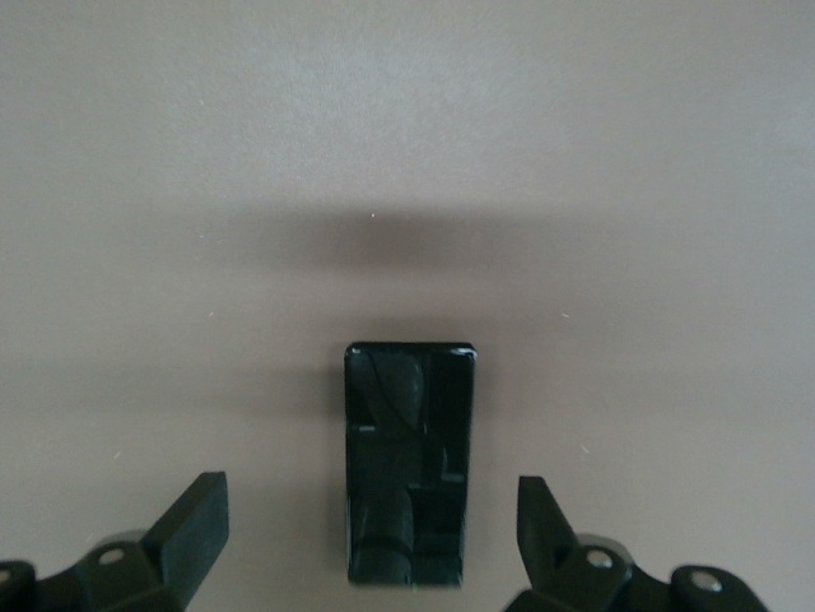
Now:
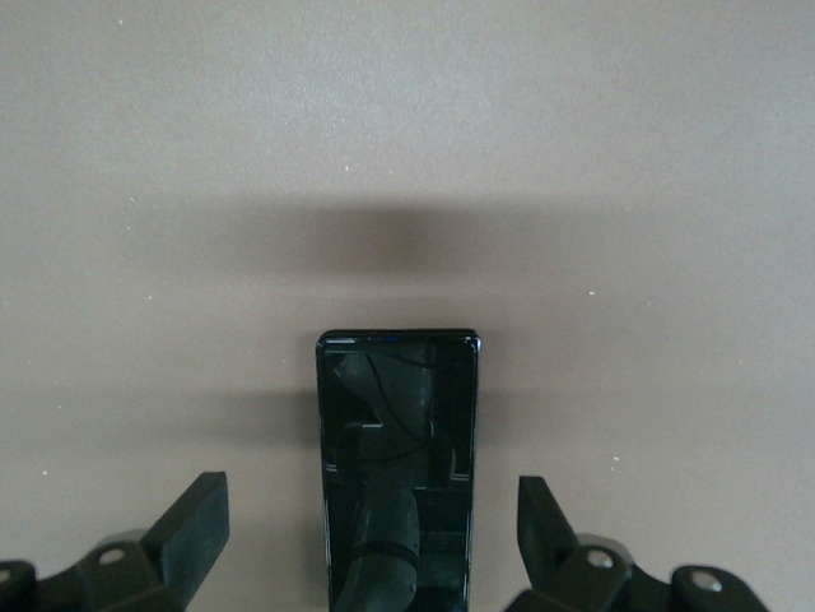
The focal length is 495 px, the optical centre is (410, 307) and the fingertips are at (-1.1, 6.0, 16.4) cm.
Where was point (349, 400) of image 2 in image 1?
[357, 398]
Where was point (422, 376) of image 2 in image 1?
[415, 375]
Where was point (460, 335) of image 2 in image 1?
[459, 347]
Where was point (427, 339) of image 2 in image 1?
[427, 350]
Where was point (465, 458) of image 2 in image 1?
[458, 458]
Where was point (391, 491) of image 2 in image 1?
[387, 489]
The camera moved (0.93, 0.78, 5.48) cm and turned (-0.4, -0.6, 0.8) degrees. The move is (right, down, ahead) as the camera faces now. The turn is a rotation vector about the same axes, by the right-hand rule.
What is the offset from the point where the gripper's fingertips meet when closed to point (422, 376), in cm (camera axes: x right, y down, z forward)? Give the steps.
Match in image 1: (415, 375)
Lens distortion: small
Corrected for the turn = (415, 375) rotated by (0.4, 0.6, -0.8) degrees = (421, 371)
Parallax in y = 371 - 376 = -5 px, too small to triangulate
Depth ~ 21.4 cm
Right of the camera = (x - centre x) * depth / focal length = (422 - 410) * 21.4 / 495 = 0.5 cm
Down from the camera = (y - centre y) * depth / focal length = (376 - 307) * 21.4 / 495 = 3.0 cm
From the fingertips = (right, down, depth) - fingertips = (0.5, 3.0, 21.4) - (-1.1, 6.0, 16.4) = (1.6, -3.0, 5.0) cm
Between the fingers? no
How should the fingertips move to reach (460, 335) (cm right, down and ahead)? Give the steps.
Match in image 1: (459, 347)
Lens distortion: small, but the parallax is too slight for a reliable depth
Depth ~ 21.2 cm
Right of the camera = (x - centre x) * depth / focal length = (460 - 410) * 21.2 / 495 = 2.1 cm
Down from the camera = (y - centre y) * depth / focal length = (335 - 307) * 21.2 / 495 = 1.2 cm
From the fingertips = (right, down, depth) - fingertips = (2.1, 1.2, 21.2) - (-1.1, 6.0, 16.4) = (3.2, -4.8, 4.8) cm
Between the fingers? no
